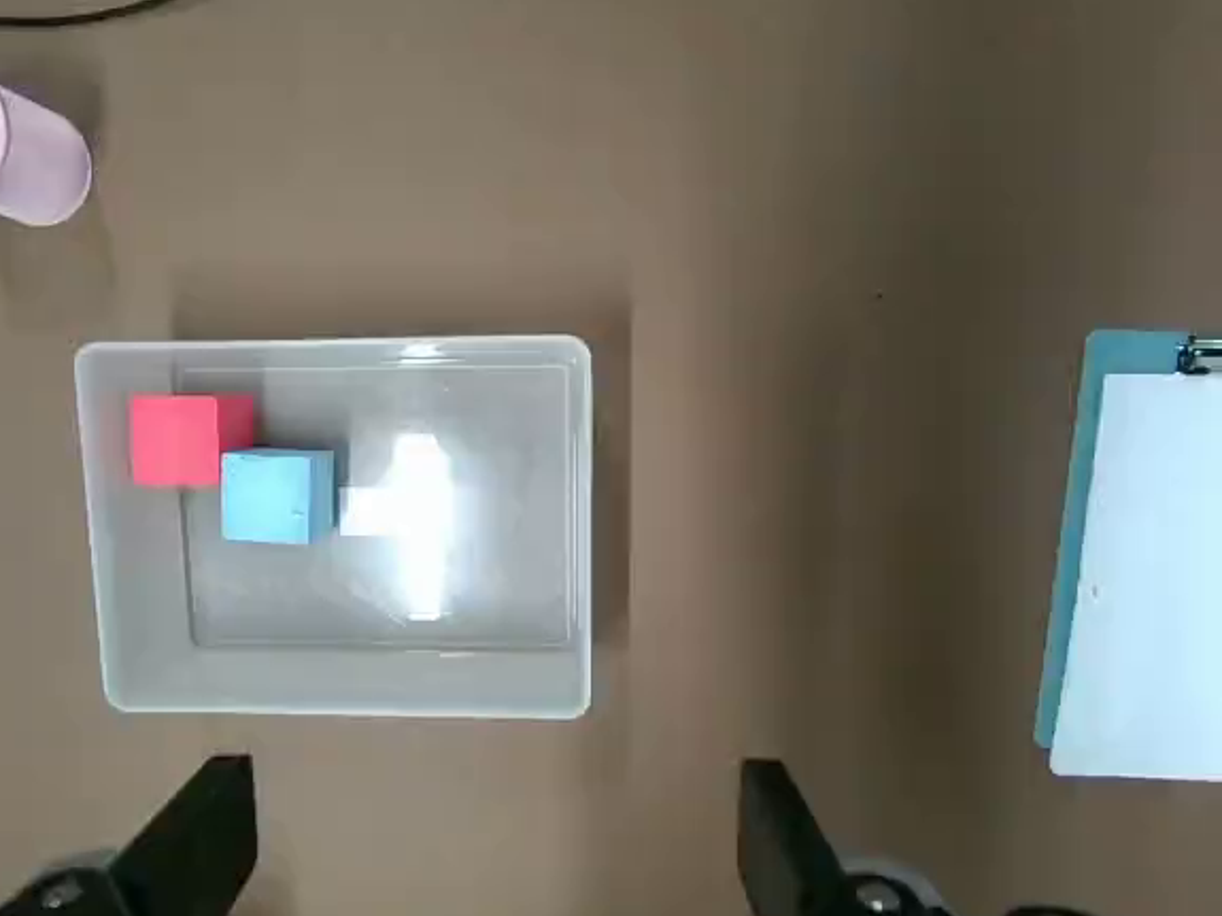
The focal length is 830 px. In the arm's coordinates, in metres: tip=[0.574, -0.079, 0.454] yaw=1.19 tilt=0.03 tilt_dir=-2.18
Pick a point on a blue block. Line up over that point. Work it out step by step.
Blue block: pixel (275, 492)
Where the gripper would land: (563, 499)
Gap right in the picture ≈ -0.193 m
Gap up in the picture ≈ 0.011 m
Picture right, in the arm's axes = (cos(yaw), sin(yaw)) = (cos(1.19), sin(1.19)) = (0.372, 0.928)
Picture up, in the arm's axes = (-sin(yaw), cos(yaw)) = (-0.928, 0.372)
Move = gap right * picture right + gap up * picture up = -0.193 * (0.372, 0.928) + 0.011 * (-0.928, 0.372) = (-0.082, -0.175) m
Goal = tip + move = (0.574, -0.079) + (-0.082, -0.175) = (0.492, -0.254) m
Distance to move = sqrt((-0.082)^2 + (-0.175)^2) = 0.193 m
Lined up before moving (within 0.02 m)? 0.193 >= 0.02, so no
